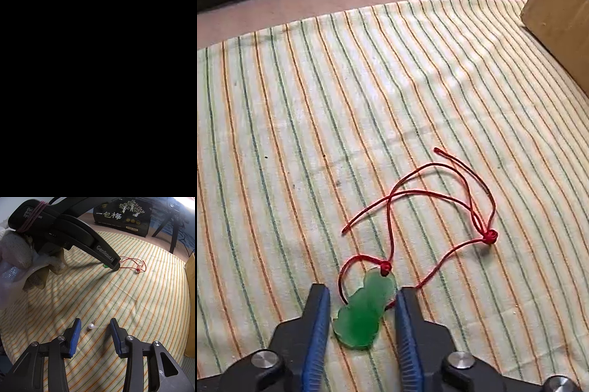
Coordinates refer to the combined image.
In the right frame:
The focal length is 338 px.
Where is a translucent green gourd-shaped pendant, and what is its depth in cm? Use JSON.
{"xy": [365, 314], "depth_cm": 12.1}
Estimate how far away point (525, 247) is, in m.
0.14
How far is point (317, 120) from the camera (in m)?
0.15
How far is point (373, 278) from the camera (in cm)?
12.6
